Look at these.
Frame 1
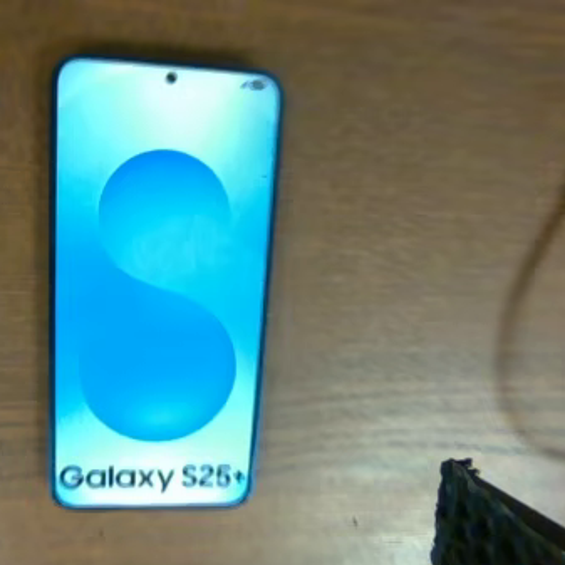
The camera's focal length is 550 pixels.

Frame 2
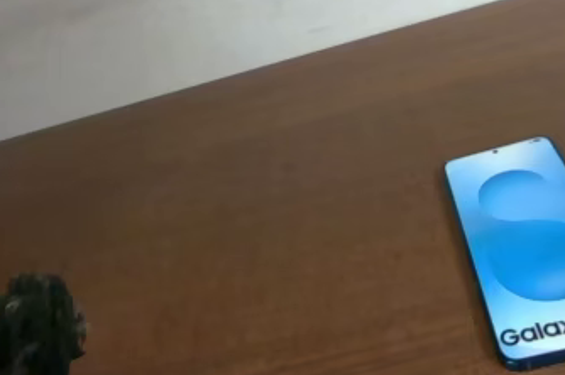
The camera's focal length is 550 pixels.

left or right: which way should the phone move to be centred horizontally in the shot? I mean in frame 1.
Right

